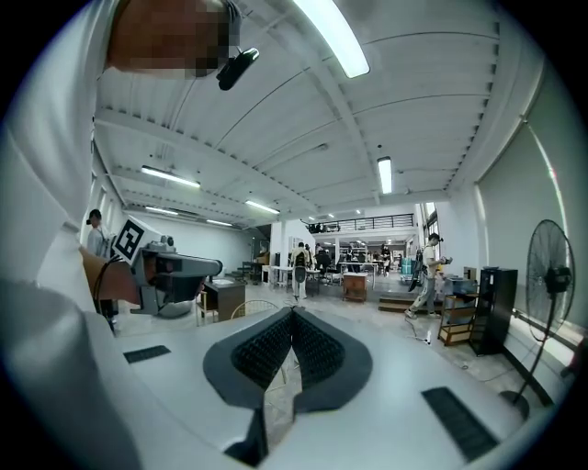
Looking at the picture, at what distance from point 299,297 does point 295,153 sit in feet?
11.894

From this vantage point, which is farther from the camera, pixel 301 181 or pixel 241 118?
pixel 301 181

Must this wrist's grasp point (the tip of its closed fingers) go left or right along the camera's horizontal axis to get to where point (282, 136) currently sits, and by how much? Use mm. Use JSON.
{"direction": "left", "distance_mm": 204}

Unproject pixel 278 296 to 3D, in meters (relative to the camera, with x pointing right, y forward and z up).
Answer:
(-0.539, 3.867, -1.762)

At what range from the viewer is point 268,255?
5.980m

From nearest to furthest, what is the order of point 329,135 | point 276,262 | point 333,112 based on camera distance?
point 333,112
point 329,135
point 276,262

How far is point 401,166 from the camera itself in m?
2.089

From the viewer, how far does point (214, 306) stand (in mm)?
1750

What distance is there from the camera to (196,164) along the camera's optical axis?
2137 millimetres

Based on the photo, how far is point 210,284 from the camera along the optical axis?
1.872 m

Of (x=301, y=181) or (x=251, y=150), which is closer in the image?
(x=251, y=150)

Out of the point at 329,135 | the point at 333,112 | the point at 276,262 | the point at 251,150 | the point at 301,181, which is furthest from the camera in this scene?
the point at 276,262

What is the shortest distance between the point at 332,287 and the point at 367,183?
3213 mm

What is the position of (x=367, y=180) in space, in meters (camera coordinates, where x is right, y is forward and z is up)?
(1.566, 2.773, 1.279)

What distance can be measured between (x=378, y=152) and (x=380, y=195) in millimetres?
1844

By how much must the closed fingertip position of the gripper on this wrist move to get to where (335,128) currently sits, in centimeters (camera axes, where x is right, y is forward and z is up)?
(53.0, 144.5, 152.3)

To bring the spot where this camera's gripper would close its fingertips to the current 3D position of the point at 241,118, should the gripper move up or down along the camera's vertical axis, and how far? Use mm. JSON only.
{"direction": "up", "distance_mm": 1573}

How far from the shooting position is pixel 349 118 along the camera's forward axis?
121.0 centimetres

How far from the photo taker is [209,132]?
4.950 feet

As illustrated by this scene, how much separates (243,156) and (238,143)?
0.322 m

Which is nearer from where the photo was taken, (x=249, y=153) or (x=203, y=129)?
(x=203, y=129)

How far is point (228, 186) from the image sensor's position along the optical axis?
10.241 feet

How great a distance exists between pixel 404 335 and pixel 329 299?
233.5cm

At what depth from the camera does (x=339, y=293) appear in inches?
158.71

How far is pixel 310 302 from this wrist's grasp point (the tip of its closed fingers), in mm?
3862

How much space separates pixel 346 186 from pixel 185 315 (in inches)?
174.12

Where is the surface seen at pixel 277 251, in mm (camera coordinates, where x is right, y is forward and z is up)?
(-824, 5872, -593)
